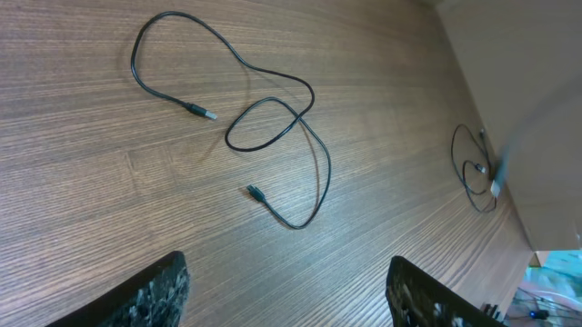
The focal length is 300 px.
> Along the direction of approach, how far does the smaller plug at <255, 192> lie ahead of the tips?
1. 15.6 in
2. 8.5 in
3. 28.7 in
2
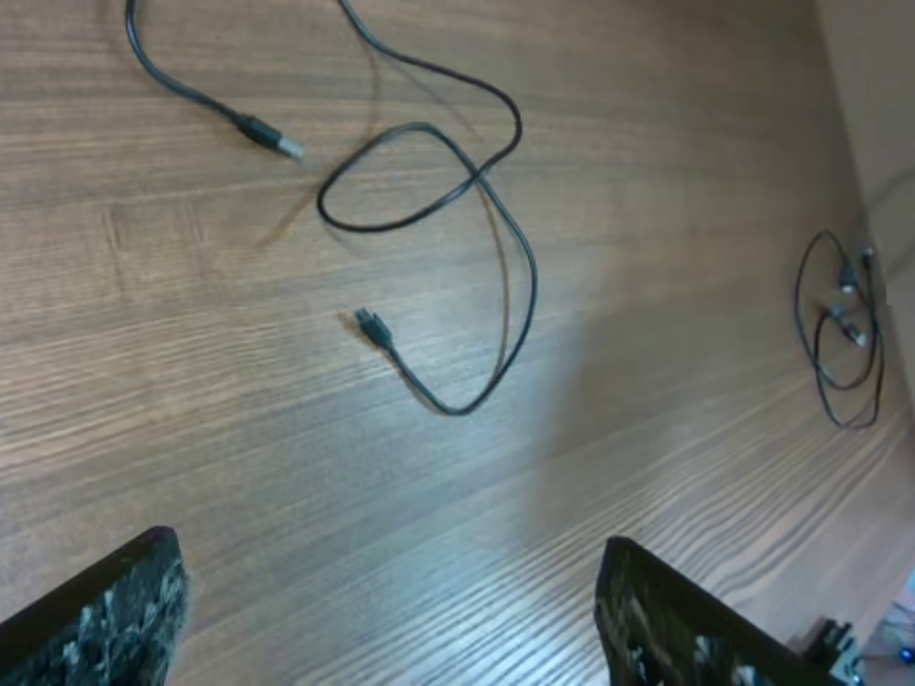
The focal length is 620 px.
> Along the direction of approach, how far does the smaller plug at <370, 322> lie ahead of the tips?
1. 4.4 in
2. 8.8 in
2
